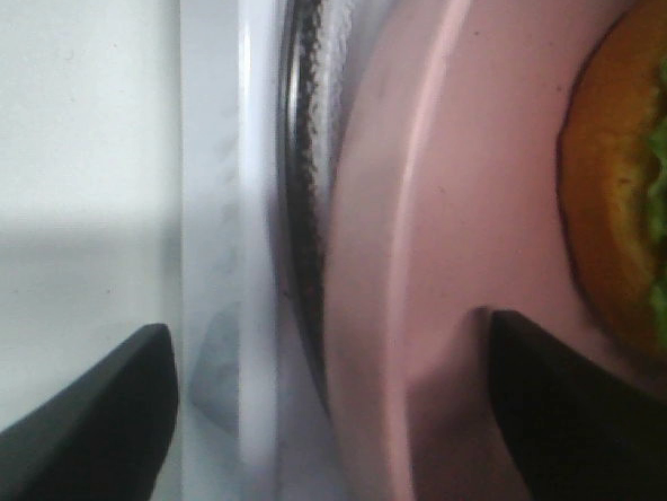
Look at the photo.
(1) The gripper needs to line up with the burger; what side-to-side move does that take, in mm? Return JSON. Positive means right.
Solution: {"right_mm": 67}
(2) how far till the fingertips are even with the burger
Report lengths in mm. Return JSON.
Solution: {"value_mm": 18}
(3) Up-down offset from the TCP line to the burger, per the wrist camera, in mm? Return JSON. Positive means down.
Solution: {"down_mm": -33}
